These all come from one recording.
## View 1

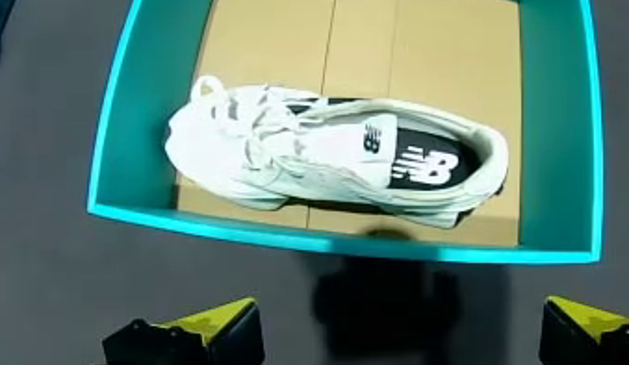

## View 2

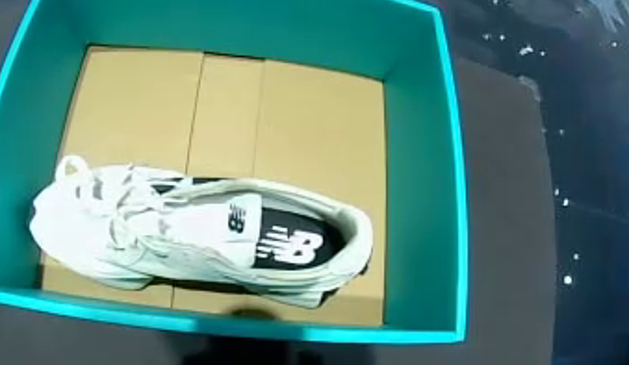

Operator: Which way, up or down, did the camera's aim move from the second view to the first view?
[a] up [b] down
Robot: [b]
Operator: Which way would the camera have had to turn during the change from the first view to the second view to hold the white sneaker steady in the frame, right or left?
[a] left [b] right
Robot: [a]
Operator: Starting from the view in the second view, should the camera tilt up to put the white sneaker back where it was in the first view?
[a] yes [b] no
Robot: [b]
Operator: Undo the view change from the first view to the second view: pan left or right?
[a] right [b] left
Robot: [b]
